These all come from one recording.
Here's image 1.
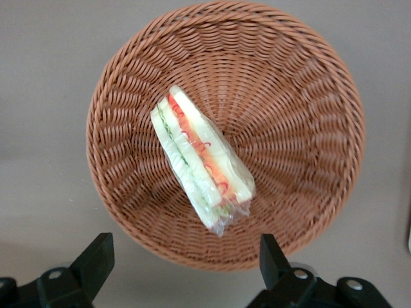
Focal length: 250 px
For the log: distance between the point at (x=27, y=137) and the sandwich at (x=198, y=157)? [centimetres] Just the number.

24.6

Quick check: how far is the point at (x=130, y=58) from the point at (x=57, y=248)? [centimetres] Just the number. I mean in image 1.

29.6

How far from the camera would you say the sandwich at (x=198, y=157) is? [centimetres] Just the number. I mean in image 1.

22.5

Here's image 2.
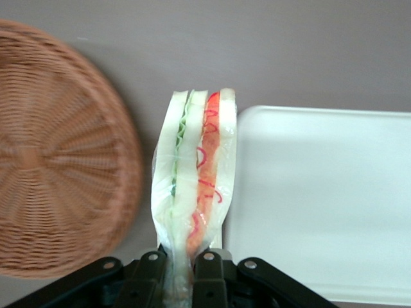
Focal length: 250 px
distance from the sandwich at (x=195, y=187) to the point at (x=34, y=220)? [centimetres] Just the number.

31.0

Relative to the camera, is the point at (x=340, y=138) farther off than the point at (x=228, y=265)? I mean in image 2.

Yep

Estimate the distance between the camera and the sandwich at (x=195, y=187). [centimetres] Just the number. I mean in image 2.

12.9

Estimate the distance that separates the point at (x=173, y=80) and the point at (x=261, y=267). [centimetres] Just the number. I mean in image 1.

22.4

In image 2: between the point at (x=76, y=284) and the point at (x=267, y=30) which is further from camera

point at (x=267, y=30)

